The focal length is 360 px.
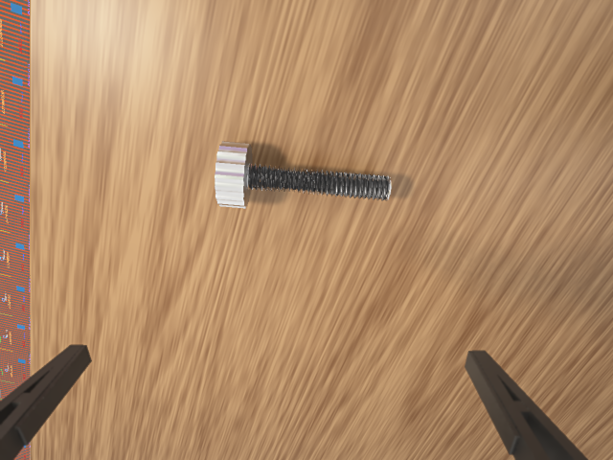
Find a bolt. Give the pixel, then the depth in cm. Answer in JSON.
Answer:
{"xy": [246, 176], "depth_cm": 25.7}

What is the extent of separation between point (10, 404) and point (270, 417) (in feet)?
1.224

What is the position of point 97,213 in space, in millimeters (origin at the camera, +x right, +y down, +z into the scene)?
(-178, -14, 304)

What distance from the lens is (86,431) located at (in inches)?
16.55

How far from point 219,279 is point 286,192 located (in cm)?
10.7

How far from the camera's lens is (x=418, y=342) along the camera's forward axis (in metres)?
0.365

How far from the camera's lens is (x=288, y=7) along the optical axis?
0.241 m

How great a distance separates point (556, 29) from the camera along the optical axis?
0.247m

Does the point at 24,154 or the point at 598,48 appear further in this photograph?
the point at 24,154

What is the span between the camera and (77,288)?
1.102 feet

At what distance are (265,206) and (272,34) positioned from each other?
0.420 ft

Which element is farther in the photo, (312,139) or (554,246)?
(554,246)

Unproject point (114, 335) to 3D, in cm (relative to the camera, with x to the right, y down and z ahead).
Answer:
(-19.4, 10.7, 36.0)

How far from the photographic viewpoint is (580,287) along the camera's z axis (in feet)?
1.108

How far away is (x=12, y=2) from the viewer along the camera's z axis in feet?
2.588

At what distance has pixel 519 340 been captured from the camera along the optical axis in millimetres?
365

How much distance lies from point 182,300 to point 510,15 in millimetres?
349
